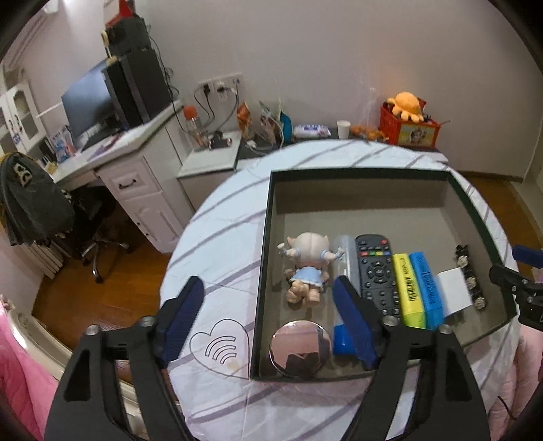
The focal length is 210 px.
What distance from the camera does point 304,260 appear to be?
0.20 metres

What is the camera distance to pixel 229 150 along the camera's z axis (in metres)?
1.00

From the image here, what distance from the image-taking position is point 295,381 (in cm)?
11.6

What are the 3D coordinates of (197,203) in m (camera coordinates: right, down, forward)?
(-0.377, -0.106, 1.092)

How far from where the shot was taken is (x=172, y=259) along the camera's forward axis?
272mm

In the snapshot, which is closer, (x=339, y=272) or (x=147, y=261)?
(x=339, y=272)

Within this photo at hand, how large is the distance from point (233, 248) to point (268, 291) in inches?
3.48

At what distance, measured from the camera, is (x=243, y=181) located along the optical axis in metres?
0.35

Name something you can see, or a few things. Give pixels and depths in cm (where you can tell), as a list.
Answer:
- striped cloth [221,217]: 30.4 cm
- box [359,175]: 26.0 cm
- doll [306,263]: 20.5 cm
- round mirror [300,348]
- remote [376,268]: 19.9 cm

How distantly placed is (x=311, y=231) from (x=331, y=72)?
104.8 centimetres

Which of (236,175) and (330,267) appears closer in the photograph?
(330,267)

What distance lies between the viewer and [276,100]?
1.01 meters

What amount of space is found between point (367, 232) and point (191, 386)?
0.27 m

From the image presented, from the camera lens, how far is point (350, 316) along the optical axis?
0.08 meters

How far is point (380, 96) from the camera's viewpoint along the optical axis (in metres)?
0.92

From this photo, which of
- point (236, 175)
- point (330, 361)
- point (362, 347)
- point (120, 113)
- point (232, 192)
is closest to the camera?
point (362, 347)

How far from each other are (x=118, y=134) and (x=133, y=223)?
862 mm

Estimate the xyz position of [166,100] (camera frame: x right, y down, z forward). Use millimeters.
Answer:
(-528, -645, 867)
